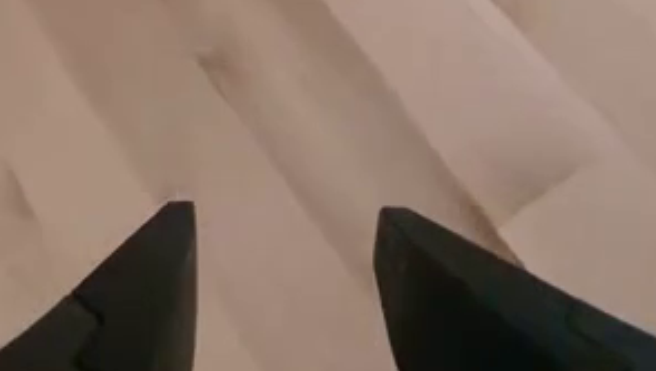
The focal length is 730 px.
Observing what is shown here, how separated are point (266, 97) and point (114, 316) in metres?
0.199

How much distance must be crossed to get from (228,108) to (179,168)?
1.17 inches

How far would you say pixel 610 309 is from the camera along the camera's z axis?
0.238 metres

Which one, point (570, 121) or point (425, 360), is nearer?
point (425, 360)

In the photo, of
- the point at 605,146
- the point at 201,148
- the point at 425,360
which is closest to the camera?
the point at 425,360

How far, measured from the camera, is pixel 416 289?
0.096 metres

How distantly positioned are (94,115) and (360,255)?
0.118 metres

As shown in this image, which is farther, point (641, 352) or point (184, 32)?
point (184, 32)

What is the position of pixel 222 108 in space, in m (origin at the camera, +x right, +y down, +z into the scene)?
(-0.040, -0.029, 0.267)

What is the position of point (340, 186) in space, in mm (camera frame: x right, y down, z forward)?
(3, 0, 257)

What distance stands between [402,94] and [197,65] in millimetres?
78

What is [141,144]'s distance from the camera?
0.274 m

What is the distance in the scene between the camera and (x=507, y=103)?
0.804 ft

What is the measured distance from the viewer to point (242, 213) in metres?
0.265

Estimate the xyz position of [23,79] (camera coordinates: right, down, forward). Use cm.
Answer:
(-12.8, -4.4, 28.8)

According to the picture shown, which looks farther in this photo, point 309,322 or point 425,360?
point 309,322

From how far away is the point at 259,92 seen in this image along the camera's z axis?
0.865 ft

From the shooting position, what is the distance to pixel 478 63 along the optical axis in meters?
0.247

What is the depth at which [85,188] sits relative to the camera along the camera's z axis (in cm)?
28.0

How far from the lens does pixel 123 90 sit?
277 millimetres

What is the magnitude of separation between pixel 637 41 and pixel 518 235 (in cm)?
7.0

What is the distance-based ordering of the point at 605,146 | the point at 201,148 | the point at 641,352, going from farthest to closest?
the point at 201,148 → the point at 605,146 → the point at 641,352
